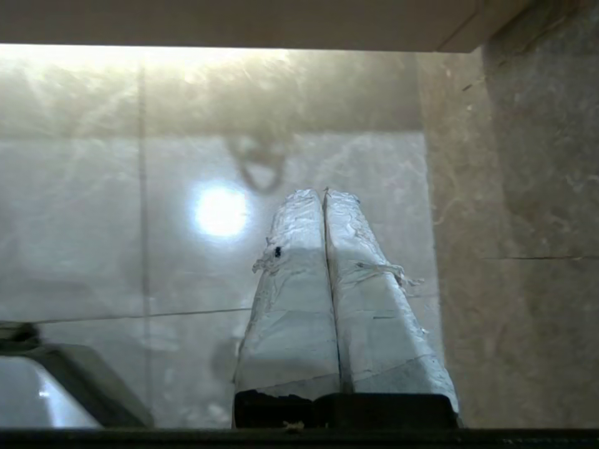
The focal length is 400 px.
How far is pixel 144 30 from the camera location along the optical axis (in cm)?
52.4

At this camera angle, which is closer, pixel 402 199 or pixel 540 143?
pixel 540 143

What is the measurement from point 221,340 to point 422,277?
416 mm

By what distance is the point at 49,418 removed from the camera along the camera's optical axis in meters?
0.463

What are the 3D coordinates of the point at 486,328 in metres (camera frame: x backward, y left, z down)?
(-0.684, -0.317, 0.177)

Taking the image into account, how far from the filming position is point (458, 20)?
555 mm

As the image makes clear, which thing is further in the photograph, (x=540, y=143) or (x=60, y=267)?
(x=60, y=267)

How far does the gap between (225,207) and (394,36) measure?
1.353ft

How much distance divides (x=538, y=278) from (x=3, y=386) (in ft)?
2.294

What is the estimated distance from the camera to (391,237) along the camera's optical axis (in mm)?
816

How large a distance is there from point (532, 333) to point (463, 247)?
7.56 inches

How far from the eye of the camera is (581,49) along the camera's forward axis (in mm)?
481

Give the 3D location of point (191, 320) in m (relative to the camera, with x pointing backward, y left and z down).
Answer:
(-0.736, 0.199, 0.177)

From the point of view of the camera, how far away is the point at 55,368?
50.2cm

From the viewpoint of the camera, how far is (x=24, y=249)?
2.282 feet

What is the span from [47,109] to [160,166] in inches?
9.13

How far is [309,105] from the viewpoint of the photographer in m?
0.819

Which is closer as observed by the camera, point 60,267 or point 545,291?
point 545,291

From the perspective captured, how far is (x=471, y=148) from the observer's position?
696 millimetres

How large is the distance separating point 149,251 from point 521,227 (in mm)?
621

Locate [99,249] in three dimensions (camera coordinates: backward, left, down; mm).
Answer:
(-719, 366, 45)
